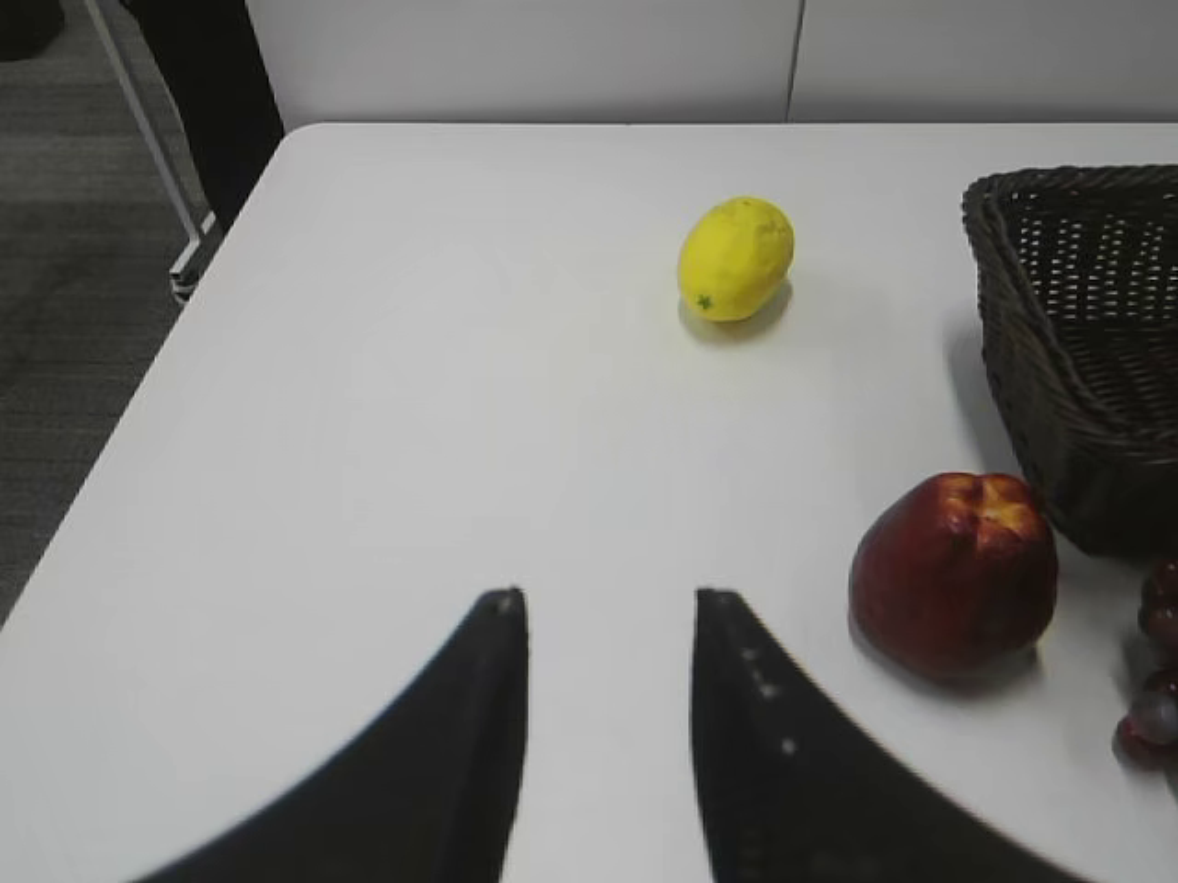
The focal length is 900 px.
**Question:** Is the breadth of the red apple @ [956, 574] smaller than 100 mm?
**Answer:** yes

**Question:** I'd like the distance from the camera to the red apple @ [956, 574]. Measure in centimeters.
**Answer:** 31.7 cm

